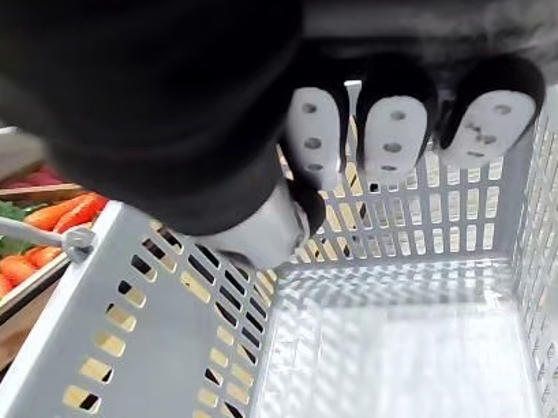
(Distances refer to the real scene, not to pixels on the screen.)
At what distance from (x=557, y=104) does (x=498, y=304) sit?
19.5 centimetres

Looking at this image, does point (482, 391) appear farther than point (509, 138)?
Yes

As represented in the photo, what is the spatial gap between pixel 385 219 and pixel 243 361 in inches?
6.28

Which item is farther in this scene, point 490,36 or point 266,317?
point 266,317

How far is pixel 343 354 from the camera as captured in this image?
33.9cm

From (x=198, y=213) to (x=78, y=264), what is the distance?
16.1 cm

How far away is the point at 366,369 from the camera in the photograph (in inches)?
12.82

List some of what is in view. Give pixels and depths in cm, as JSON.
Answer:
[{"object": "empty basket", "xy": [433, 219], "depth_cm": 34.9}]

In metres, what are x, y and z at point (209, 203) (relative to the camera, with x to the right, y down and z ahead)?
(-0.012, -0.001, 0.076)

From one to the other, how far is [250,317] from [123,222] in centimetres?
15.2

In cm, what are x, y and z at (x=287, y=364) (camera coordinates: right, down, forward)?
(0.8, 12.9, 34.9)

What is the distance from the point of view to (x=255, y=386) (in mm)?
336

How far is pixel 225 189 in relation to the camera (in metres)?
0.075

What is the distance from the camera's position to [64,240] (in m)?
0.219

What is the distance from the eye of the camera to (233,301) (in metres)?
0.324

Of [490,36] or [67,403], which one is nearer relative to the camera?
[490,36]

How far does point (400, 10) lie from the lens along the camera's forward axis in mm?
67

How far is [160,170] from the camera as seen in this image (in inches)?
2.68
